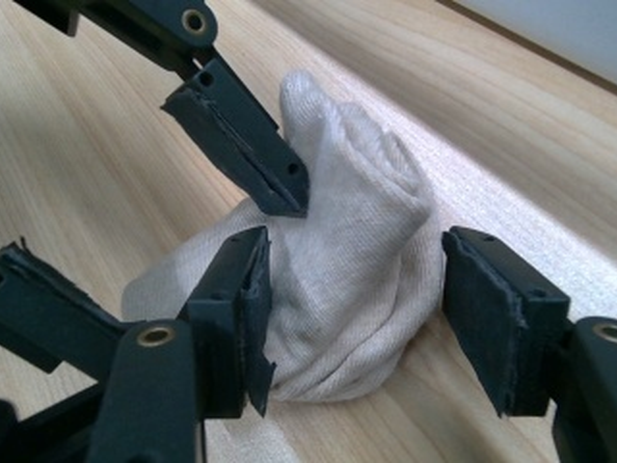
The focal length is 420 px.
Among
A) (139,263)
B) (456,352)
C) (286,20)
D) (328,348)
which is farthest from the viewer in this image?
(286,20)

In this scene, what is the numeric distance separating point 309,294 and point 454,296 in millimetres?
32

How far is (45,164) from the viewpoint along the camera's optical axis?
0.176 metres

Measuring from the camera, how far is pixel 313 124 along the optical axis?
7.9 centimetres

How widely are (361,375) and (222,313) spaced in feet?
0.116

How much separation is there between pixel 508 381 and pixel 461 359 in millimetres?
39

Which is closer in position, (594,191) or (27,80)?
(594,191)

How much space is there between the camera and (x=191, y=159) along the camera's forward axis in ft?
0.514

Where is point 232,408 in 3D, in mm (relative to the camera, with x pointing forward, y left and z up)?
(65, 12, -27)

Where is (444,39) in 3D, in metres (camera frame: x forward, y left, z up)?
(0.150, -0.049, 0.070)

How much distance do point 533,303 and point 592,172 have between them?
0.251 ft

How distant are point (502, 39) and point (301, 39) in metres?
0.075

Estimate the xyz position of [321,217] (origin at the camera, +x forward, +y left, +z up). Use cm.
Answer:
(7.7, -0.2, 0.3)

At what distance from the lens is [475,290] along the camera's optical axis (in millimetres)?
76

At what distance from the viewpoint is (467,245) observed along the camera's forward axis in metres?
0.082

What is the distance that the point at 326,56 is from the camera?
0.161 m

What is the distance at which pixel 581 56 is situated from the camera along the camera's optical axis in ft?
0.403

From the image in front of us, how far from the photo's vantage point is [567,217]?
0.372ft

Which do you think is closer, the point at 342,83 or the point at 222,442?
the point at 222,442

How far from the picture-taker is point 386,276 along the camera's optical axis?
0.257ft

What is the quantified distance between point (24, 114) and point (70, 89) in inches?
0.94

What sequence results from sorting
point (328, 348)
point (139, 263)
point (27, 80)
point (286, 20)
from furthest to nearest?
1. point (27, 80)
2. point (286, 20)
3. point (139, 263)
4. point (328, 348)
